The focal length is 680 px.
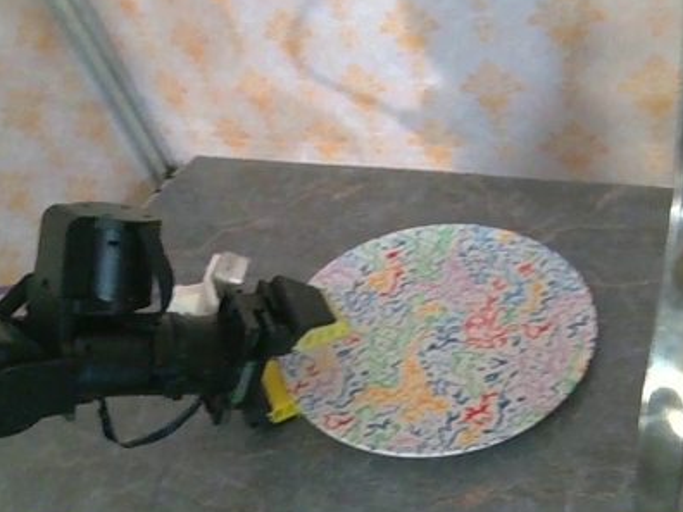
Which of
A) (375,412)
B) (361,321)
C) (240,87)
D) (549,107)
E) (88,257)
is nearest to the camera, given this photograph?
(88,257)

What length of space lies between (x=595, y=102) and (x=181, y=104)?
50.9 cm

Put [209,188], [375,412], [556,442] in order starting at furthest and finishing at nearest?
[209,188], [375,412], [556,442]

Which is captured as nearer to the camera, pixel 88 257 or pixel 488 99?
pixel 88 257

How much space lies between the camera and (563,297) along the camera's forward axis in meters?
0.520

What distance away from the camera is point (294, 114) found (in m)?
0.784

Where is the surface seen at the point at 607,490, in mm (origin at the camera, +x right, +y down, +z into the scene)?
(169, 149, 415)

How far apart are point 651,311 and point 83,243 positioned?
40.6 cm

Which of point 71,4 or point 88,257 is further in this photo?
point 71,4

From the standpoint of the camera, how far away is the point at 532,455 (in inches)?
17.63

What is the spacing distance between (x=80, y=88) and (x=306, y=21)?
13.16 inches

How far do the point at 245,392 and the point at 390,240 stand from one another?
0.221 meters

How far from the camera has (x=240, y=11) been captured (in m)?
0.720

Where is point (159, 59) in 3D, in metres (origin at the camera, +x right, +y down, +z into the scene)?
(-0.220, -0.236, 0.833)

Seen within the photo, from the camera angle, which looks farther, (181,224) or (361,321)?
(181,224)

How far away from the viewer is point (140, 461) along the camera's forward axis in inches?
21.58

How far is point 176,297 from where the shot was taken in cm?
49.1

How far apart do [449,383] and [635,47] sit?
306mm

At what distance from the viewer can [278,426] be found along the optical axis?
53.3 centimetres

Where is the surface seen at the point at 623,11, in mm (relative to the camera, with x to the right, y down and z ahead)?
(218, -189, 530)

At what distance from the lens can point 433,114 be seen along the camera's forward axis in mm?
686

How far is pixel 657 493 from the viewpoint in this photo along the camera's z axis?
301mm

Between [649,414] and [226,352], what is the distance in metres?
0.274
